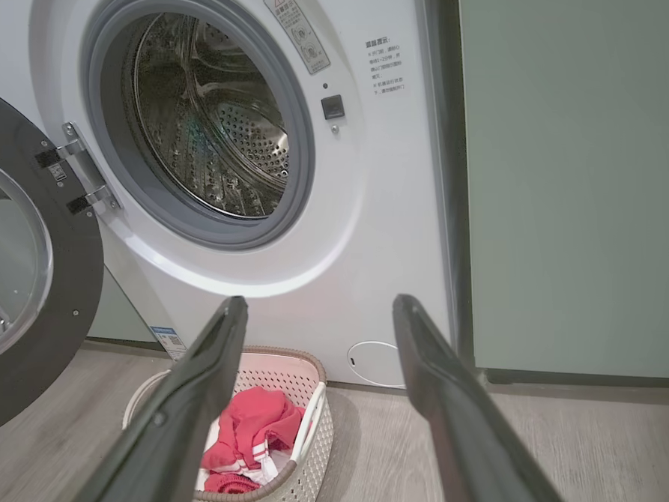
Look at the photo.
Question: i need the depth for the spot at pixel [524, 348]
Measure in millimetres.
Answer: Estimated at 518 millimetres.

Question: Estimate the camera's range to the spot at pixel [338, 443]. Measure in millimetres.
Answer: About 599 millimetres.

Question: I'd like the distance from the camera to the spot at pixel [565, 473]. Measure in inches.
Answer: Around 19.1 inches.

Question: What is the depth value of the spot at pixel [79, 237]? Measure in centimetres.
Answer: I'd say 54.9 centimetres.

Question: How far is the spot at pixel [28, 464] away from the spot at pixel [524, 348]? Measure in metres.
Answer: Best guess: 0.995 metres.

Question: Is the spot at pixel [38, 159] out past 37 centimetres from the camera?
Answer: Yes

